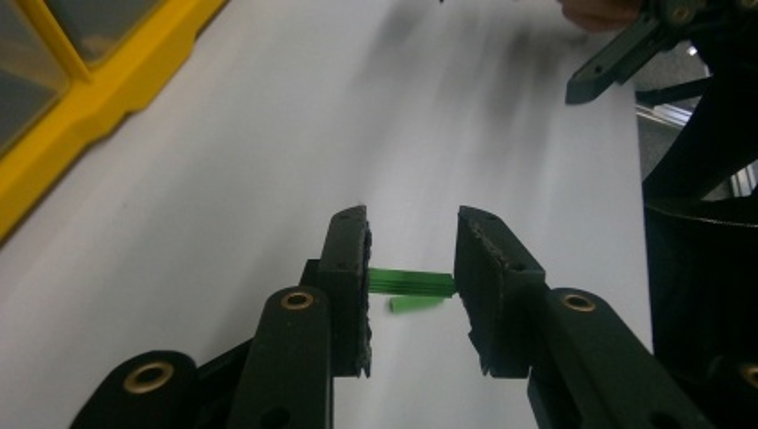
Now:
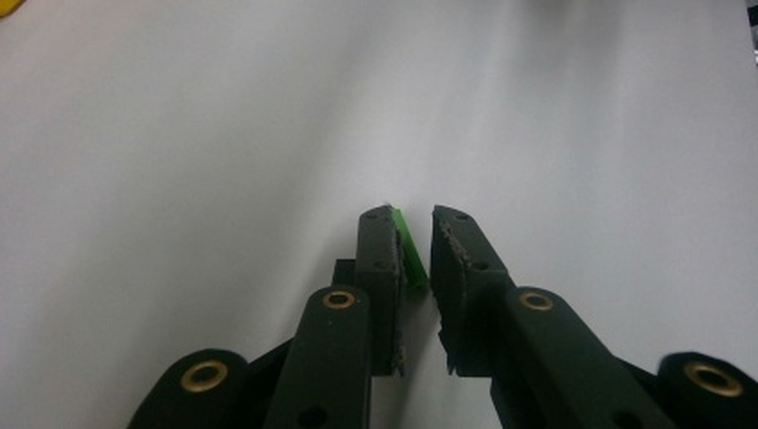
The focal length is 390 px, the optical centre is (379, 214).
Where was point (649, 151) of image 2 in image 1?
[565, 218]
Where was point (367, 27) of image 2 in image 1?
[379, 125]
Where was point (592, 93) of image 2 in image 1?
[530, 177]
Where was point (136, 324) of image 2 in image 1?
[237, 322]
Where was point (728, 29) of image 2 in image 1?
[623, 133]
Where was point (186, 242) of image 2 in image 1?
[265, 271]
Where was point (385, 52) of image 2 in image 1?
[391, 144]
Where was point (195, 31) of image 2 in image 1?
[263, 124]
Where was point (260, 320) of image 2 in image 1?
hidden
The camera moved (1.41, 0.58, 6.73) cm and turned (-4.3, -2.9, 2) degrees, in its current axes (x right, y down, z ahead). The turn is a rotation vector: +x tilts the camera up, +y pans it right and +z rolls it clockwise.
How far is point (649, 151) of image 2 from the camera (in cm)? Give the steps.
In image 1: (565, 218)
Lens distortion: small
Corrected for the turn = (565, 218) rotated by (4.3, 2.9, -2) degrees = (590, 181)
Disparity in x = 590 - 649 = -59 px
Pixels from centre = 590 - 379 = 211 px
Depth = (focal length * move right - pixels from centre * move ahead) / disparity = (390 * 1.41 - 211 * 6.73) / (-59) = (549.9 - 1420.03) / (-59) = -870.13 / (-59) = 14.7 cm
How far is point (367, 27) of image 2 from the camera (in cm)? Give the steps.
In image 1: (379, 125)
Lens distortion: small
Corrected for the turn = (379, 125) rotated by (4.3, 2.9, -2) degrees = (395, 93)
Disparity in y = 93 - 27 = 66 px
Pixels from centre = 93 - 214 = -121 px
Depth = (focal length * move down - pixels from centre * move ahead) / disparity = (390 * 0.58 - (-121) * 6.73) / 66 = (226.2 - (-814.33)) / 66 = 1040.53 / 66 = 15.8 cm
